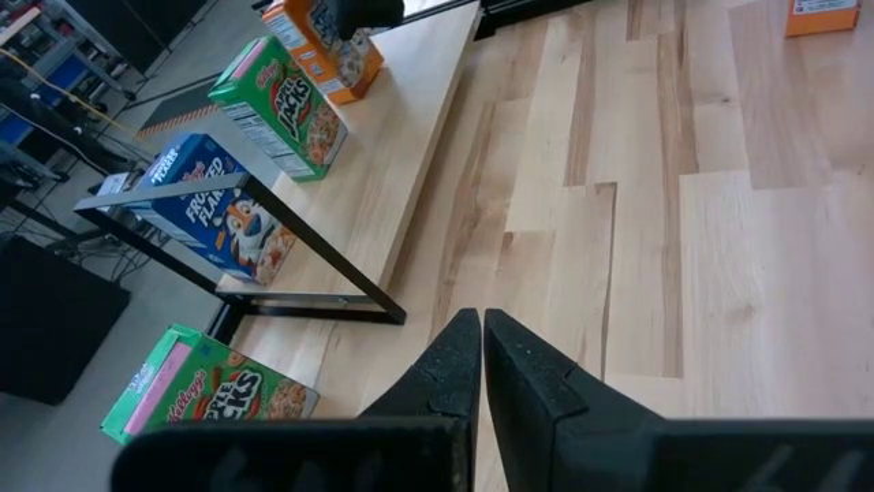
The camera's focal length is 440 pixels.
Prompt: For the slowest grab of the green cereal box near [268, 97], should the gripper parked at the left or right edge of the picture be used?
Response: right

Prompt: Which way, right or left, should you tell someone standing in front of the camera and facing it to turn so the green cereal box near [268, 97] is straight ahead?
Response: right

